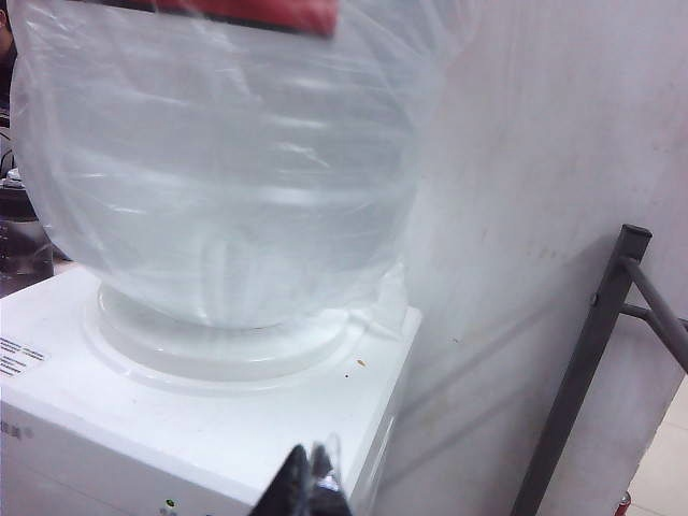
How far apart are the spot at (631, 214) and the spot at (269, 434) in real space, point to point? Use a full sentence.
Measured in 3D, the distance from the spot at (631, 214) to the spot at (269, 434) is 35.0 cm.
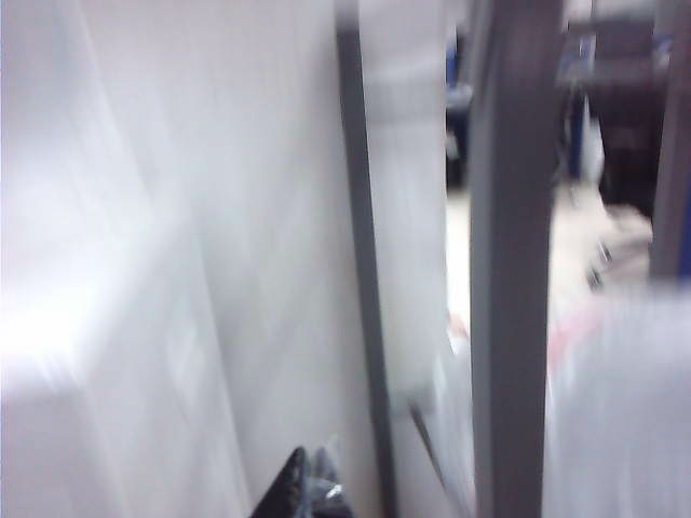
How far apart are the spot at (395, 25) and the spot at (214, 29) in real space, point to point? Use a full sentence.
Measured in 3D, the distance from the spot at (395, 25) to the spot at (214, 29) is 15.5 cm.
